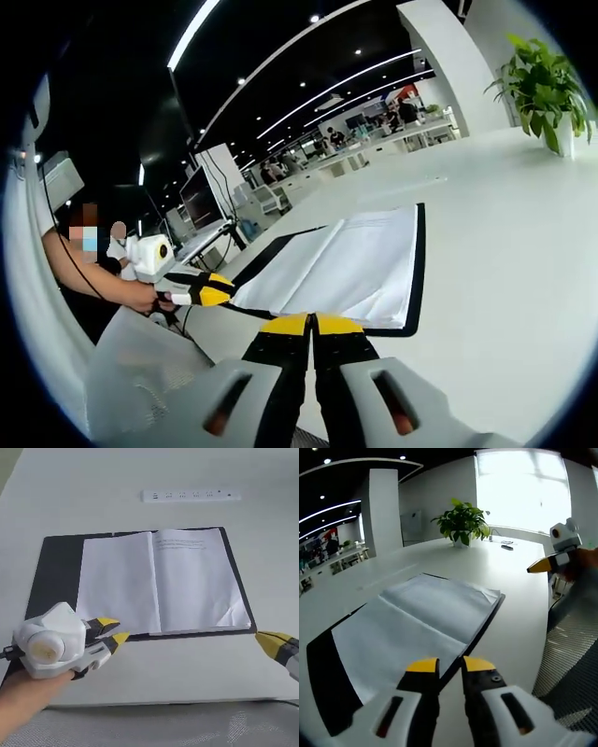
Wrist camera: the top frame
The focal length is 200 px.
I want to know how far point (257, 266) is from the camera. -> 53.5 centimeters
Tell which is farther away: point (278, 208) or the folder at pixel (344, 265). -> point (278, 208)
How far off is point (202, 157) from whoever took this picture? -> 422.9 centimeters
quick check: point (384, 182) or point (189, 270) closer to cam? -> point (189, 270)
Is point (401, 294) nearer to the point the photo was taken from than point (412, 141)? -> yes
